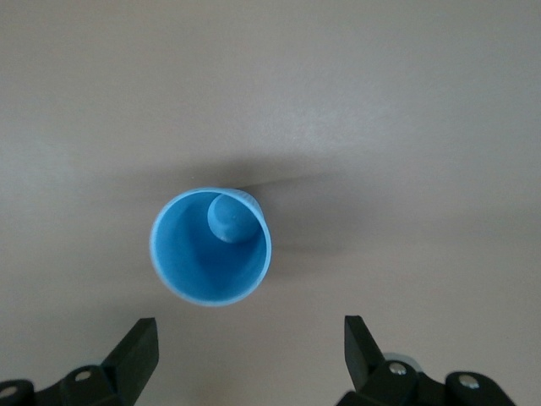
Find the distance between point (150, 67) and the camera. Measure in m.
Around 0.313 metres
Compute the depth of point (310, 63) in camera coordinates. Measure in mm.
Around 308 millimetres
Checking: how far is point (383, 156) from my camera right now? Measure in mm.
Around 320 millimetres
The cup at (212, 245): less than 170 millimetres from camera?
No
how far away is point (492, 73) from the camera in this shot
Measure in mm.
Around 303 millimetres
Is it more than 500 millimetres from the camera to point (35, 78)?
No
